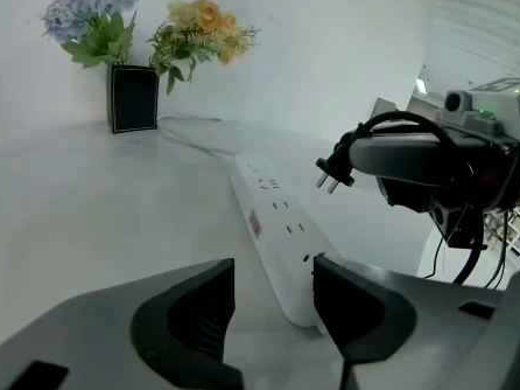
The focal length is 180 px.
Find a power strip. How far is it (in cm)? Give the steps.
Location: (279, 227)
Endpoints: (258, 253), (319, 226)
Size in the image = sqrt((319 - 258)**2 + (253 - 226)**2) = 67 px
Physical size ~ 6.0 cm
Depth = focal length * physical size / size in the image = 180 * 6.0 / 67 = 16.1 cm
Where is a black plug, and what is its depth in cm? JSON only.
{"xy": [336, 169], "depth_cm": 13.5}
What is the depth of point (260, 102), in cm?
55.4
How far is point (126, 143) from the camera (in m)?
0.254
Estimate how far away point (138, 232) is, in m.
0.137
